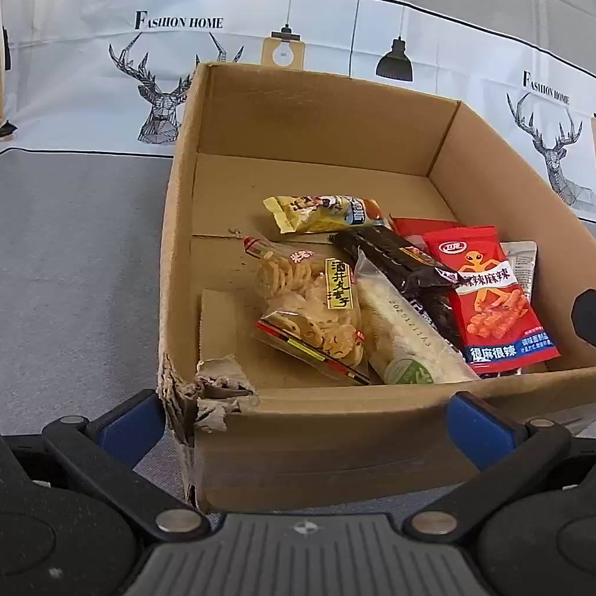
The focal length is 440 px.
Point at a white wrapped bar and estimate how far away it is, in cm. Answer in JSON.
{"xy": [403, 332], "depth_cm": 25.3}
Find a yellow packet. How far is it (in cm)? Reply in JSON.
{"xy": [321, 212], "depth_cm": 34.7}
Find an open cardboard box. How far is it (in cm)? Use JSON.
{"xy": [304, 443], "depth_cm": 14.8}
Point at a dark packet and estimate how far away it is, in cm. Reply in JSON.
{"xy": [403, 259], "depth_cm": 30.6}
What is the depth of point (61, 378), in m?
0.257
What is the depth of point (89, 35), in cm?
47.1
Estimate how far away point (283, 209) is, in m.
0.341
